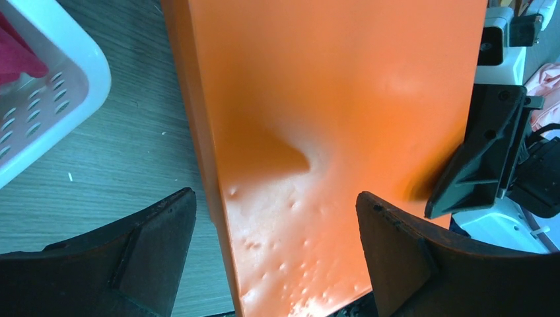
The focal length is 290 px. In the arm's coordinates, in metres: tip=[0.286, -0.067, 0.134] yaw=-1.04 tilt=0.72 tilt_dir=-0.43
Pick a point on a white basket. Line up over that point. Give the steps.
White basket: at (47, 104)
Going straight down, the gripper lands at: (275, 194)
Gap right in the picture ≈ -0.083 m
Gap up in the picture ≈ 0.048 m
Picture right, in the arm's axes = (cos(yaw), sin(yaw)) = (cos(-1.04), sin(-1.04)) = (0.506, -0.862)
Picture up, in the arm's axes = (-sin(yaw), cos(yaw)) = (0.862, 0.506)
Move = gap right × picture right + gap up × picture up = -0.083 × (0.506, -0.862) + 0.048 × (0.862, 0.506) = (-0.001, 0.096) m
Goal = tip + move = (0.286, -0.067) + (-0.001, 0.096) = (0.285, 0.029) m
Length of the move = √((-0.001)² + 0.096²) = 0.096 m
Lined up before moving (within 0.02 m)? 0.096 ≥ 0.02, so no
